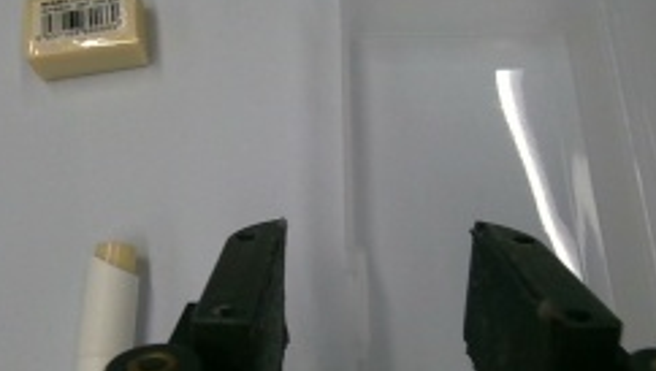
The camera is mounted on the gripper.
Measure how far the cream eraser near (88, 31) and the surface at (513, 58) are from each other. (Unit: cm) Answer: 12.4 centimetres
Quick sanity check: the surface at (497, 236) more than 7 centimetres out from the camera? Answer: Yes
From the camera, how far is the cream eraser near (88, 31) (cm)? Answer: 17.0 centimetres
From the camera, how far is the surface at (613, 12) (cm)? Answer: 18.5 centimetres
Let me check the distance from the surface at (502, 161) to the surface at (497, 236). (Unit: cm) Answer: 7.8 centimetres
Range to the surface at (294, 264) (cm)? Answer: 15.4 centimetres
